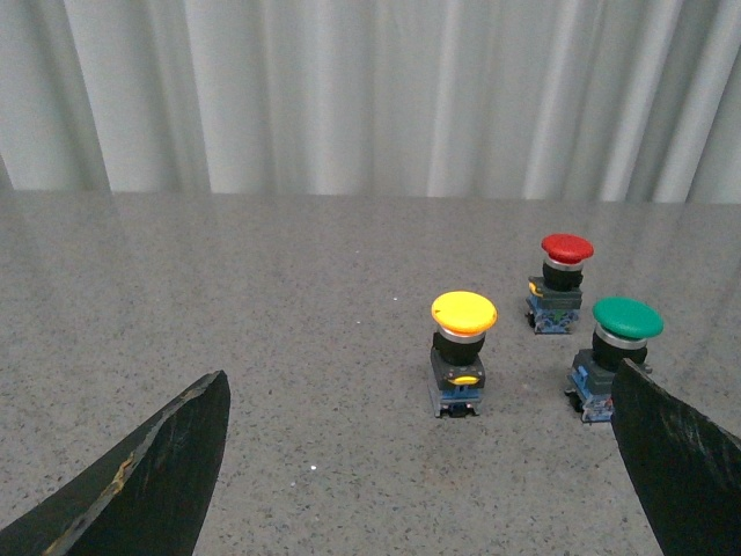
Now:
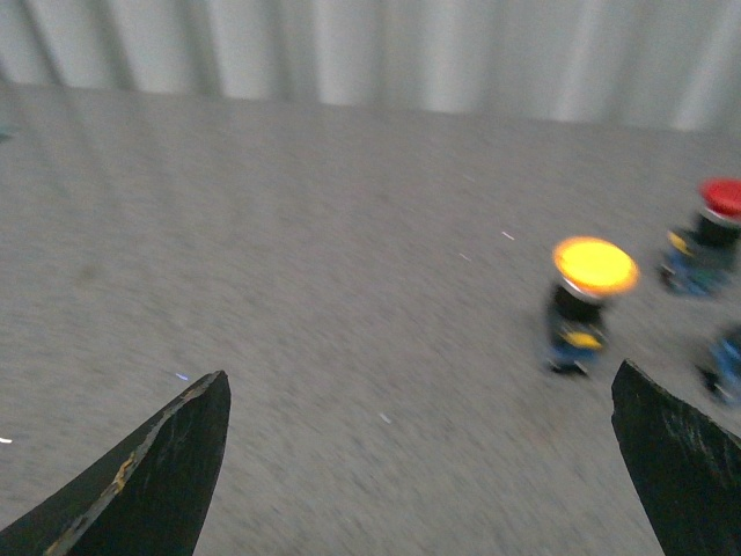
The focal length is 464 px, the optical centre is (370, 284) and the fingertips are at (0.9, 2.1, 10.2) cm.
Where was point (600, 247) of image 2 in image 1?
[465, 295]
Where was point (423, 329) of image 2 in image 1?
[324, 393]
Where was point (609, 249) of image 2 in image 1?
[473, 296]
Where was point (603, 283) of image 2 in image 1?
[473, 326]
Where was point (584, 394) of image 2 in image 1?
[476, 432]
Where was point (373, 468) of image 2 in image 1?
[284, 536]
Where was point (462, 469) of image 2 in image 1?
[372, 520]
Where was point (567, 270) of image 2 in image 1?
[442, 320]
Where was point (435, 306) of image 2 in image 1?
[335, 370]
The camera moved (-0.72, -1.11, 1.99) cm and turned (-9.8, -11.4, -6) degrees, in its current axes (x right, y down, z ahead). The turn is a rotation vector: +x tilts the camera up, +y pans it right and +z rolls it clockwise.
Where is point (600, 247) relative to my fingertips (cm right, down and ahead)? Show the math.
In image 1: (465, 295)
Lens distortion: small
Corrected for the turn = (465, 295) rotated by (9.8, 11.4, 6) degrees = (571, 229)
Shift in x = 571 - 600 = -29 px
Pixels from centre = 571 - 370 = 201 px
Depth = (focal length × move right - pixels from centre × move ahead) / shift = (464 × (-0.72) - 201 × 1.99) / (-29) = (-334.08 - 399.99) / (-29) = -734.07 / (-29) = 25.3 cm
Right of the camera ≈ 12.7 cm
Down from the camera ≈ -2.1 cm
Offset = (right, down, depth) - fingertips = (12.7, -2.1, 25.3) - (0.9, 2.1, 10.2) = (11.8, -4.2, 15.1) cm
Between the fingers? no
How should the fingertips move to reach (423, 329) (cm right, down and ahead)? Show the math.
In image 1: (324, 393)
Lens distortion: small
Corrected for the turn = (324, 393) rotated by (9.8, 11.4, 6) degrees = (410, 311)
Shift in y = 311 - 329 = -18 px
Pixels from centre = 311 - 284 = 27 px
Depth = (focal length × move down - pixels from centre × move ahead) / shift = (464 × (-1.11) - 27 × 1.99) / (-18) = (-515.04 - 53.73) / (-18) = -568.77 / (-18) = 31.6 cm
Right of the camera = (x - centre x) × depth / focal length = (423 - 370) × 31.6 / 464 = 3.6 cm
Down from the camera = (y - centre y) × depth / focal length = (329 - 284) × 31.6 / 464 = 3.1 cm
Offset = (right, down, depth) - fingertips = (3.6, 3.1, 31.6) - (0.9, 2.1, 10.2) = (2.7, 1.0, 21.4) cm
Between the fingers? no
